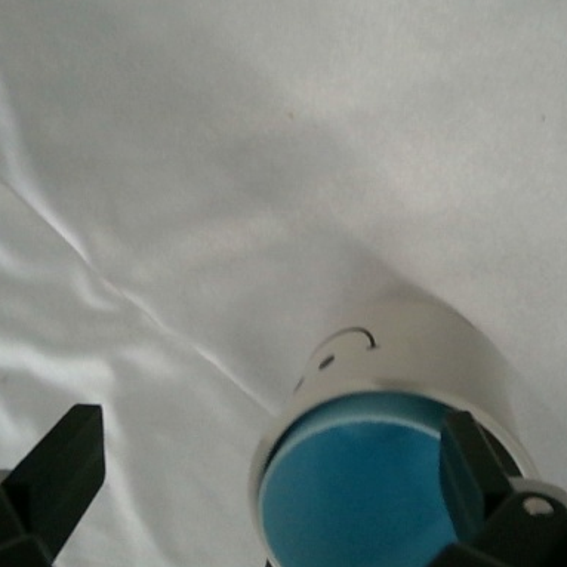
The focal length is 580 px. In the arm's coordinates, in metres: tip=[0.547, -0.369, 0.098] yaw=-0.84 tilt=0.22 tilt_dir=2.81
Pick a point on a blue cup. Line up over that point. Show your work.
Blue cup: at (350, 496)
Going straight down, the gripper lands at: (290, 399)
Gap right in the picture: about 0.018 m
Gap up in the picture: about -0.043 m
Picture right, in the arm's axes = (cos(yaw), sin(yaw)) = (cos(-0.84), sin(-0.84)) = (0.667, -0.745)
Picture up, in the arm's axes = (-sin(yaw), cos(yaw)) = (0.745, 0.667)
Move = gap right * picture right + gap up * picture up = 0.018 * (0.667, -0.745) + (-0.043) * (0.745, 0.667) = (-0.020, -0.042) m
Target = tip + move = (0.547, -0.369) + (-0.020, -0.042) = (0.527, -0.411) m
Distance to move = sqrt((-0.020)^2 + (-0.042)^2) = 0.047 m
Lined up already (within 0.02 m)? 0.047 >= 0.02, so no
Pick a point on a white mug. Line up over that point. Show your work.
White mug: at (409, 348)
Going straight down, the gripper lands at: (290, 399)
Gap right in the picture: about 0.037 m
Gap up in the picture: about 0.008 m
Picture right, in the arm's axes = (cos(yaw), sin(yaw)) = (cos(-0.84), sin(-0.84)) = (0.667, -0.745)
Picture up, in the arm's axes = (-sin(yaw), cos(yaw)) = (0.745, 0.667)
Move = gap right * picture right + gap up * picture up = 0.037 * (0.667, -0.745) + 0.008 * (0.745, 0.667) = (0.031, -0.022) m
Target = tip + move = (0.547, -0.369) + (0.031, -0.022) = (0.578, -0.391) m
Distance to move = sqrt(0.031^2 + (-0.022)^2) = 0.038 m
Lined up already (within 0.02 m)? 0.038 >= 0.02, so no
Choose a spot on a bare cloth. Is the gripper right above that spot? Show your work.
Bare cloth: at (277, 80)
Going straight down, the gripper lands at: (290, 399)
Gap right in the picture: about -0.021 m
Gap up in the picture: about 0.104 m
Picture right, in the arm's axes = (cos(yaw), sin(yaw)) = (cos(-0.84), sin(-0.84)) = (0.667, -0.745)
Picture up, in the arm's axes = (-sin(yaw), cos(yaw)) = (0.745, 0.667)
Move = gap right * picture right + gap up * picture up = -0.021 * (0.667, -0.745) + 0.104 * (0.745, 0.667) = (0.063, 0.085) m
Target = tip + move = (0.547, -0.369) + (0.063, 0.085) = (0.610, -0.284) m
Distance to move = sqrt(0.063^2 + 0.085^2) = 0.106 m
Lined up (within 0.02 m)? 0.106 >= 0.02, so no
